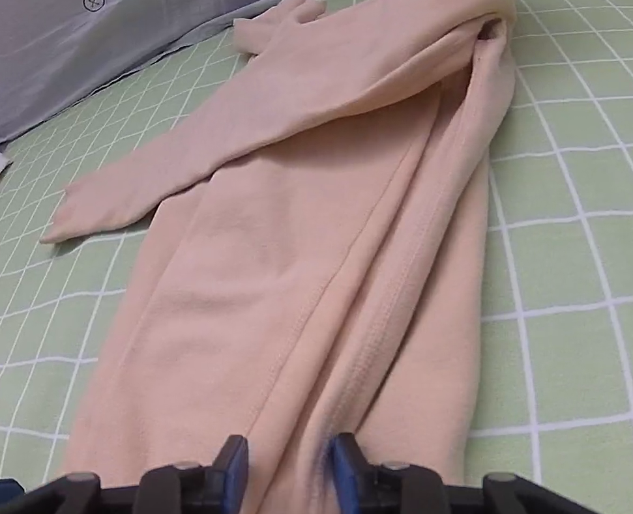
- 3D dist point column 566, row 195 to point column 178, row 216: 206 mm
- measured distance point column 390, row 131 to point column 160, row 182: 150 mm
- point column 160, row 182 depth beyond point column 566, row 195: 99 mm
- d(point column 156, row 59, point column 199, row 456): 527 mm
